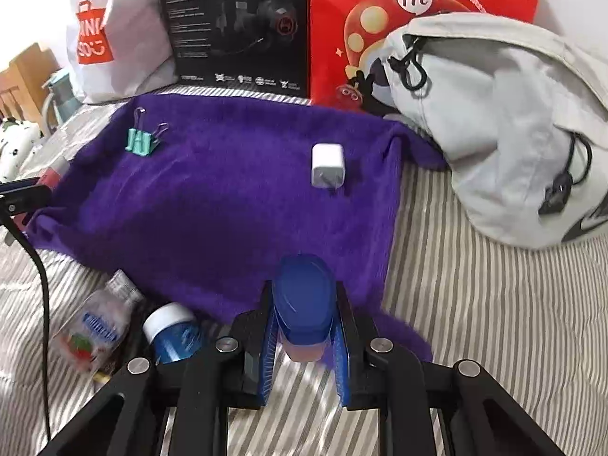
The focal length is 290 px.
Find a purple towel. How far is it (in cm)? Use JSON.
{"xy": [223, 197], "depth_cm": 24.9}
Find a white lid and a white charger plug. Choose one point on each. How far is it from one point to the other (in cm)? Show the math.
White lid: pixel (166, 317), depth ≈ 15.6 cm
White charger plug: pixel (327, 166), depth ≈ 23.4 cm
Offset across the image ≈ 14.6 cm
Depth offset = 23.4 − 15.6 = 7.8 cm
Straight-line distance = √(offset across the image² + depth offset²) = √(14.6² + 7.8²) = 16.6 cm
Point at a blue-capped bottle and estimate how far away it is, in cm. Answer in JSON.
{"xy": [304, 305], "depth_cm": 9.4}
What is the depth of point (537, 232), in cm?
17.9
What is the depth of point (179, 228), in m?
0.230
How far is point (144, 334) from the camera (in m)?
0.164
